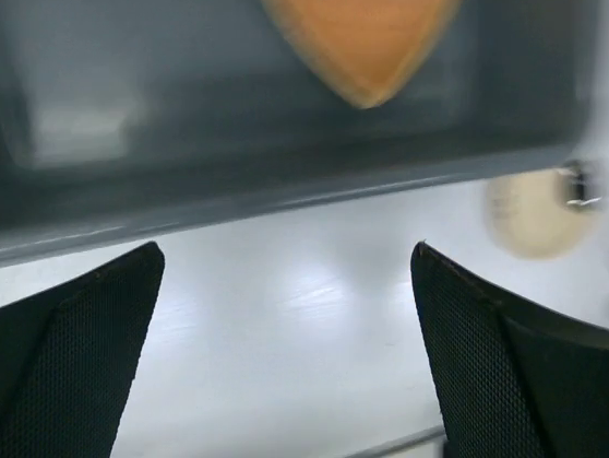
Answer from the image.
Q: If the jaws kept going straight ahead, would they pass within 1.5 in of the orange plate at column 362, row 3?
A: No.
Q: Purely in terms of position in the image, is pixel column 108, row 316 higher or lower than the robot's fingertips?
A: Lower.
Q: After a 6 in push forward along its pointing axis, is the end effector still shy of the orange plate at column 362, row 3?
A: Yes.
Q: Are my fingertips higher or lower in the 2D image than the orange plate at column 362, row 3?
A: Lower.
